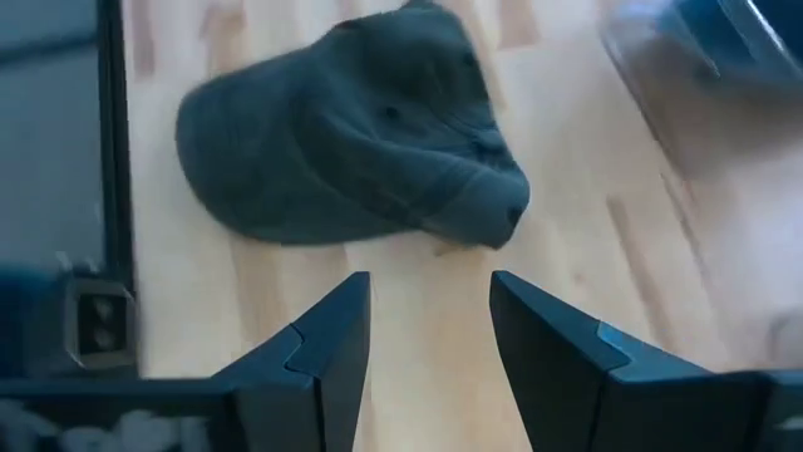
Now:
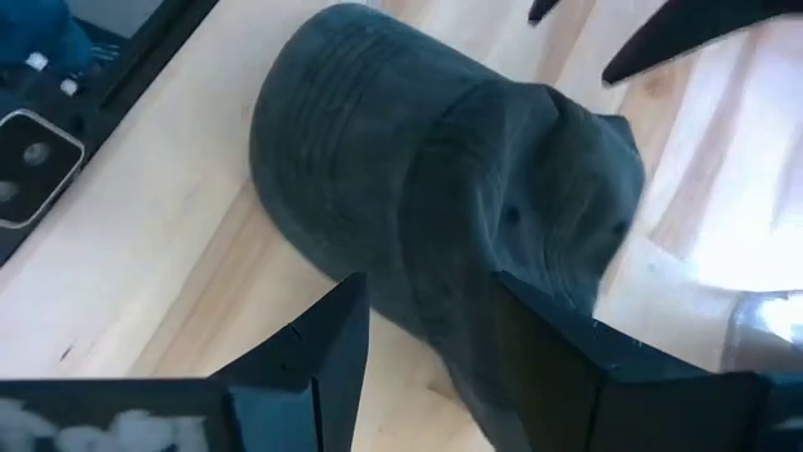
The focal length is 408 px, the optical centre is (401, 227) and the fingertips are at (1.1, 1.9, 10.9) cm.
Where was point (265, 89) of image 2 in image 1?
[186, 173]
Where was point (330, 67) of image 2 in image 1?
[206, 131]
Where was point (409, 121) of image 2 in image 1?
[273, 119]
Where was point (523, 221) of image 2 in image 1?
[403, 110]
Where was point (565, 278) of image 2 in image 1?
[462, 118]
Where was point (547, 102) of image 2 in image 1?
[341, 33]
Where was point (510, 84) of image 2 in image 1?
[310, 47]
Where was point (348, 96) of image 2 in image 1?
[228, 134]
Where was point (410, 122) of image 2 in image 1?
[275, 119]
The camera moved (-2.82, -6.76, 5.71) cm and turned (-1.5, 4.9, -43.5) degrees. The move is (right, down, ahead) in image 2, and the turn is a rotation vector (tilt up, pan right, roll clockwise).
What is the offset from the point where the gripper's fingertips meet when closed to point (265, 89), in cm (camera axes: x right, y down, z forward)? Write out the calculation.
Match in image 1: (186, 173)
Lens distortion: small
Without the rotation = (186, 173) rotated by (1.5, -4.9, 43.5) degrees = (248, 7)
Parallax in y = 7 − 89 = -82 px
Pixels from centre = 7 − 227 = -220 px
Depth = (focal length × move down − pixels from centre × move ahead) ÷ parallax = (408 × (-6.76) − (-220) × 5.71) ÷ (-82) = (-2758.08 − (-1256.2)) ÷ (-82) = -1501.88 ÷ (-82) = 18.3 cm
Right of the camera = (x − centre x) × depth ÷ focal length = (265 − 401) × 18.3 ÷ 408 = -6.1 cm
Down from the camera = (y − centre y) × depth ÷ focal length = (89 − 227) × 18.3 ÷ 408 = -6.2 cm
From the fingertips = (right, down, depth) − fingertips = (-6.1, -6.2, 18.3) − (1.1, 1.9, 10.9) = (-7.2, -8.1, 7.4) cm
If I closed now, would that point be between the fingertips? no
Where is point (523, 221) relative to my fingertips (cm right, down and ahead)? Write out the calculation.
Match in image 1: (403, 110)
Lens distortion: small
Without the rotation = (403, 110) rotated by (1.5, -4.9, 43.5) degrees = (455, 121)
Parallax in y = 121 − 221 = -100 px
Pixels from centre = 121 − 227 = -106 px
Depth = (focal length × move down − pixels from centre × move ahead) ÷ parallax = (408 × (-6.76) − (-106) × 5.71) ÷ (-100) = (-2758.08 − (-605.26)) ÷ (-100) = -2152.82 ÷ (-100) = 21.5 cm
Right of the camera = (x − centre x) × depth ÷ focal length = (523 − 401) × 21.5 ÷ 408 = 6.4 cm
Down from the camera = (y − centre y) × depth ÷ focal length = (221 − 227) × 21.5 ÷ 408 = -0.3 cm
From the fingertips = (right, down, depth) − fingertips = (6.4, -0.3, 21.5) − (1.1, 1.9, 10.9) = (5.3, -2.2, 10.6) cm
If I closed now, would that point be between the fingertips? no
